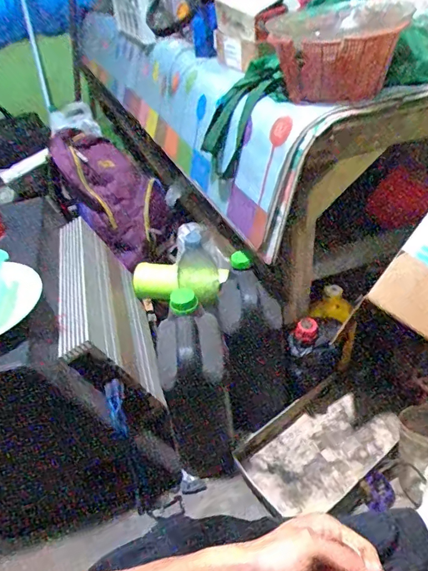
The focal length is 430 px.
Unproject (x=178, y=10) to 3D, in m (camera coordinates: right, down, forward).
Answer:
(-0.091, -0.711, 1.099)

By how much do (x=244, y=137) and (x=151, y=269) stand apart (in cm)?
38.2

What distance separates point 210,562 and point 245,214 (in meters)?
0.60

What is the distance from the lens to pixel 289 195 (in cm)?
67.7

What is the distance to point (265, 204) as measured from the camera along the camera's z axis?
2.310 feet

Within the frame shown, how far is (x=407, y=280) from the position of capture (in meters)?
0.66

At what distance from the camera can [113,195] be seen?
3.859 feet

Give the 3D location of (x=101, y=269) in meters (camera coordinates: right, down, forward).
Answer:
(-0.266, -0.039, 1.004)

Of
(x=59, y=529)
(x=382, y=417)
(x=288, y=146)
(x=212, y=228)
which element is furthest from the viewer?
(x=212, y=228)

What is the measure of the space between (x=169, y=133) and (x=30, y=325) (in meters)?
0.73

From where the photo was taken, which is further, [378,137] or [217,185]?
[217,185]

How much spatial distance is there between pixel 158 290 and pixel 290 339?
354mm

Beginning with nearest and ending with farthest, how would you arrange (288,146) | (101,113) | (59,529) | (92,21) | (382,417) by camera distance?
(288,146), (59,529), (382,417), (92,21), (101,113)

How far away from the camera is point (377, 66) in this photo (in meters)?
0.61

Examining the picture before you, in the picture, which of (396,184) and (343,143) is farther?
(396,184)

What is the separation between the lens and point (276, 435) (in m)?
0.88

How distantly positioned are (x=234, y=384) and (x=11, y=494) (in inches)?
16.75

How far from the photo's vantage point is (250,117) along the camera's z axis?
72.6 centimetres

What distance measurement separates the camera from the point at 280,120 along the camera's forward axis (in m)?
0.65

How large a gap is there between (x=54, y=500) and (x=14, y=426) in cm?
19.2

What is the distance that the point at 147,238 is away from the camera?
122.1 centimetres

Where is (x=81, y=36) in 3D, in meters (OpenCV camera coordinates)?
(-0.439, -0.825, 1.412)

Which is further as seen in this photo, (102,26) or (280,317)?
(102,26)
